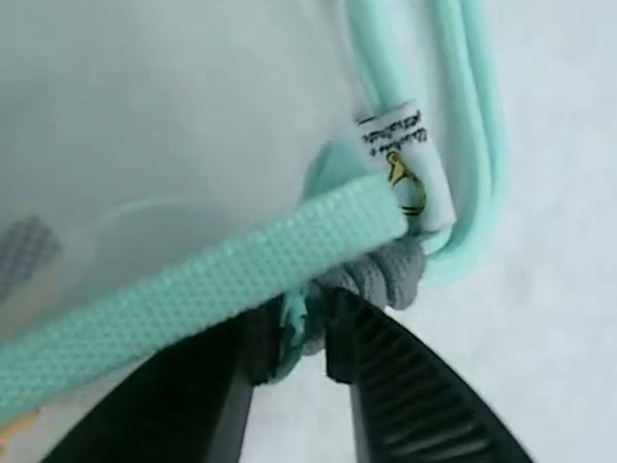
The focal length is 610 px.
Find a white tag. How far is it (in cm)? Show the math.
Position in the image: (394, 138)
Endpoints: (385, 114), (436, 231)
Apparent size = sqrt((436 - 385)^2 + (231 - 114)^2) = 128 px
True size: about 3.4 cm
Depth = focal length * true size / apparent size = 610 * 3.4 / 128 = 16.2 cm
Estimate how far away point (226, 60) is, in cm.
14.4
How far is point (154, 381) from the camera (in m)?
0.103
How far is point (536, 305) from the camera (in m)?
0.171
